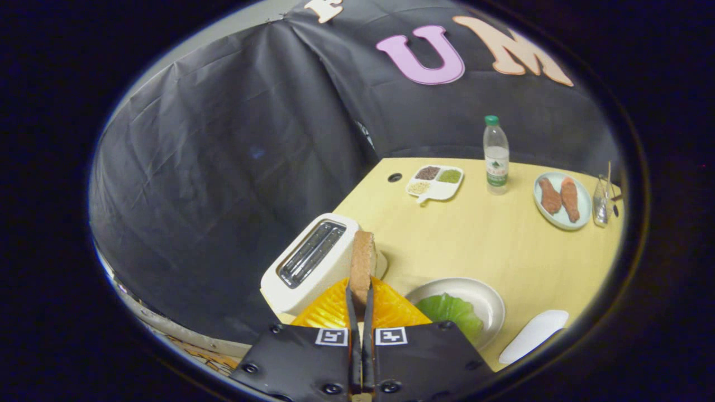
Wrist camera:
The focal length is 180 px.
closer one (the orange ribbed tray @ (335,312), the leafy greens @ (450,312)) = the orange ribbed tray
nearest pick (the divided white dish @ (436,182), the spot at (276,188)) = the divided white dish @ (436,182)
the spot at (420,123) to the spot at (405,322) depth separation = 54.4 cm
